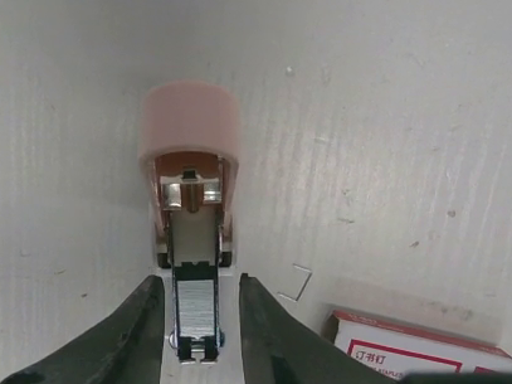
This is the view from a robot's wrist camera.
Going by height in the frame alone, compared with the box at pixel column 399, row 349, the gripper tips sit higher.
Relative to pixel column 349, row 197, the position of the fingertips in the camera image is lower.
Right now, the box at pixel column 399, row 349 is 75 mm from the gripper tips.
